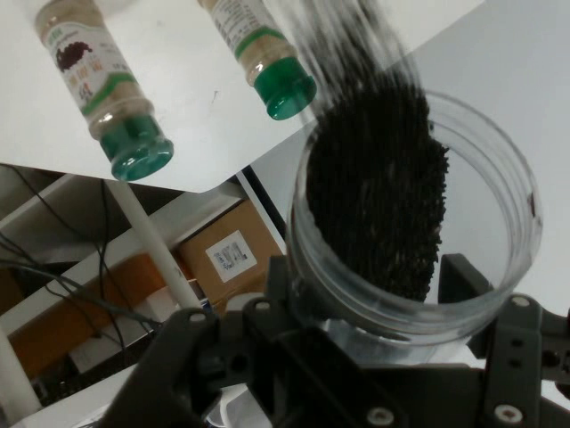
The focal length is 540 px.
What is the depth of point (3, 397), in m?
0.681
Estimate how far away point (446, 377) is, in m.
0.114
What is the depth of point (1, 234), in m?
1.267
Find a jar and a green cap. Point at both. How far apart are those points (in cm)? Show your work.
Jar: at (248, 28), depth ≈ 34.0 cm
Green cap: at (283, 85), depth ≈ 33.2 cm
Gap in the image plane ≈ 4.3 cm
Depth gap = 34.0 − 33.2 = 0.8 cm
Straight-line distance = √(gap in the image plane² + depth gap²) = √(4.3² + 0.8²) = 4.4 cm
